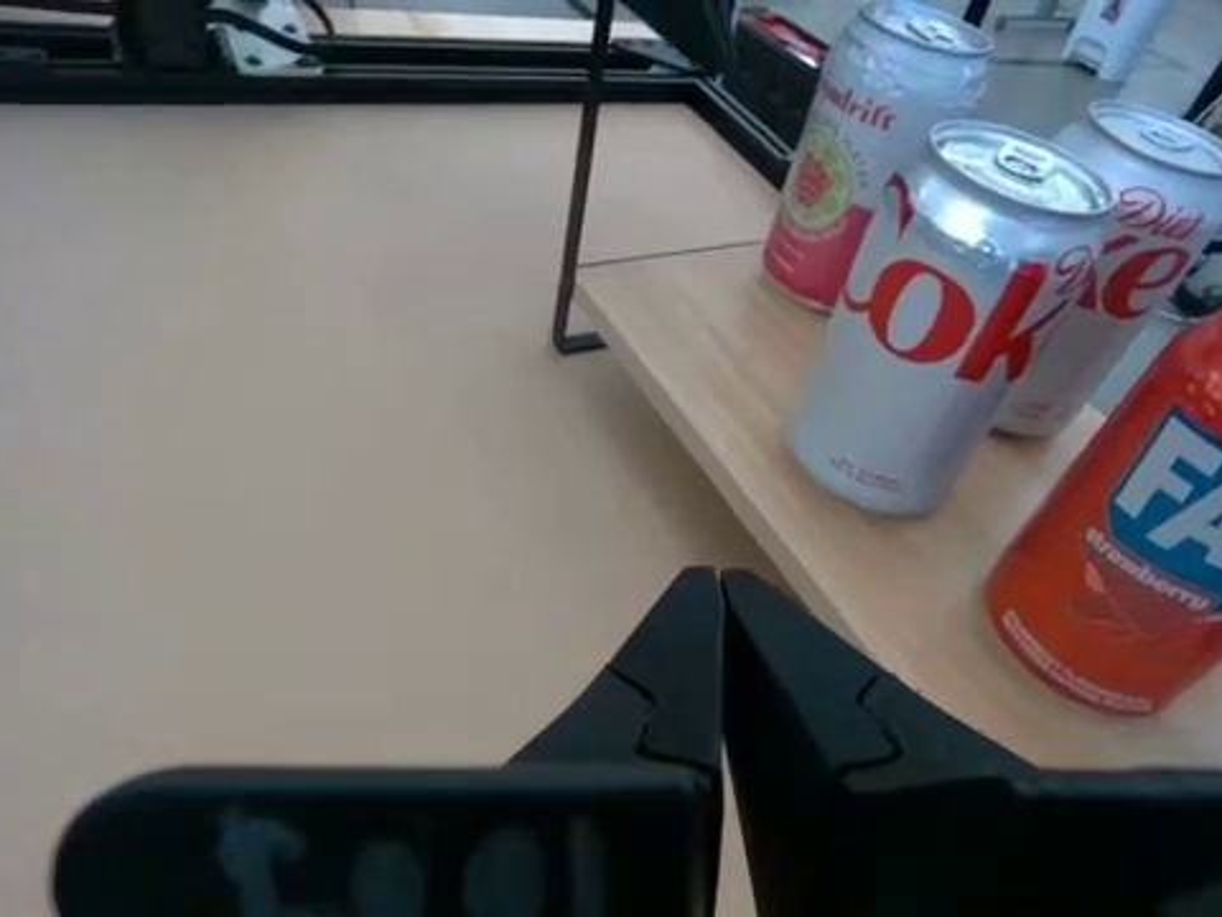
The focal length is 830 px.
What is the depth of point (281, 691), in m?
0.260
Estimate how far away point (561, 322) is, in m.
0.400
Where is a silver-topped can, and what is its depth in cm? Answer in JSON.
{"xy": [905, 64], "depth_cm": 32.8}
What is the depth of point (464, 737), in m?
0.260
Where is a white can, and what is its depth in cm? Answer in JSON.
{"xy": [1167, 164], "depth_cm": 26.9}
